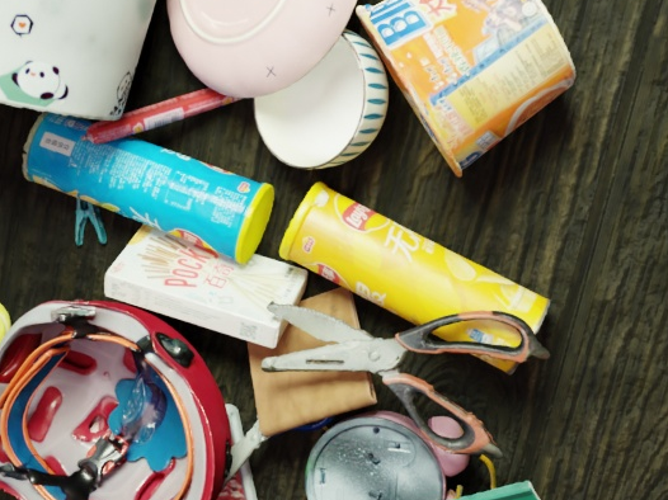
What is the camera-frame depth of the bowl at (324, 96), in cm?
94.2
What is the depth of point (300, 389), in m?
0.98
